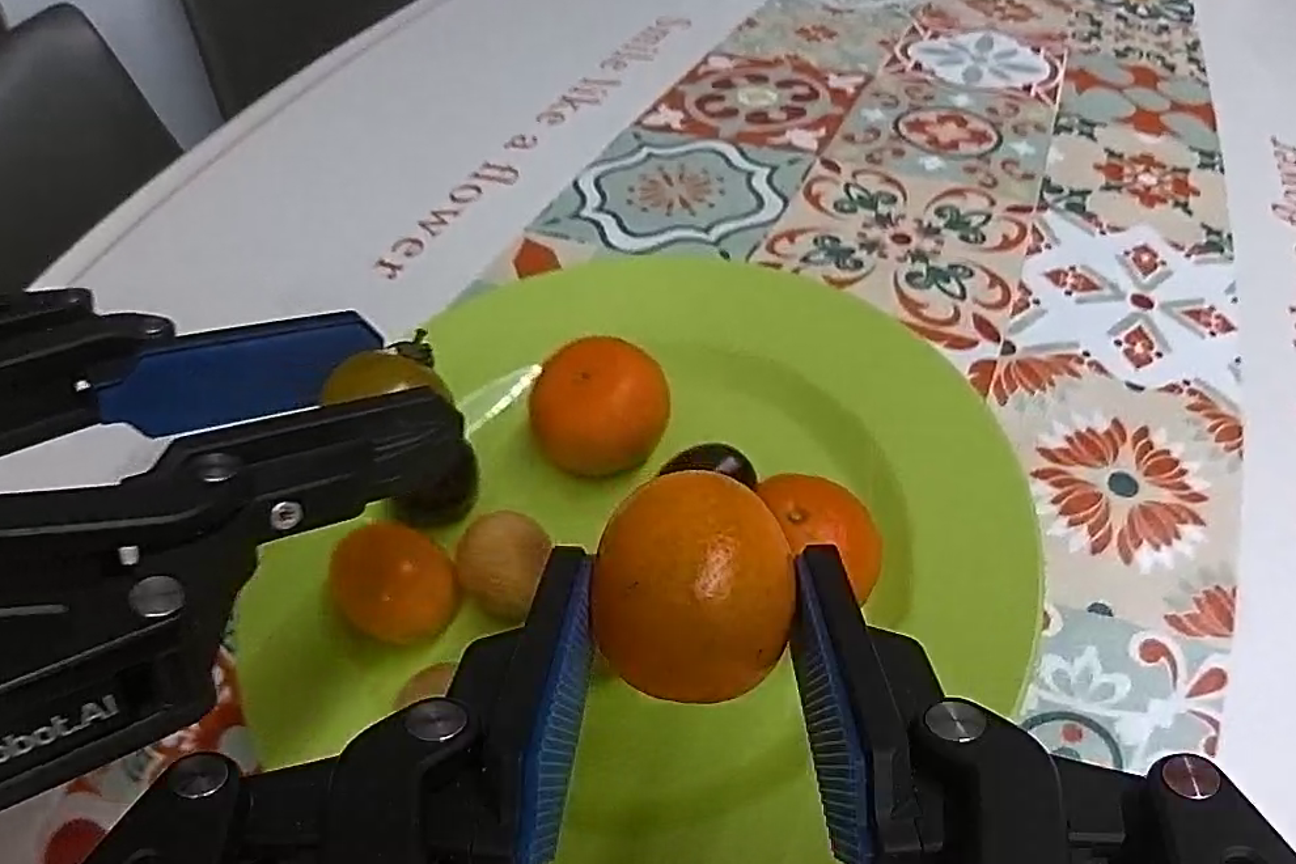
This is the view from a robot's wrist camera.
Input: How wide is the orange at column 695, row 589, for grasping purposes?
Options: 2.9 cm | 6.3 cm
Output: 2.9 cm
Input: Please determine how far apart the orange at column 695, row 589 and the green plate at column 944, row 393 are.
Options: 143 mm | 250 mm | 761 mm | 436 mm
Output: 143 mm
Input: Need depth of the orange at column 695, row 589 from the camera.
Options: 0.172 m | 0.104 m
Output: 0.104 m
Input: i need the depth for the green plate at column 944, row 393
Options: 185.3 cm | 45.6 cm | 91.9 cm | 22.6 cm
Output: 22.6 cm
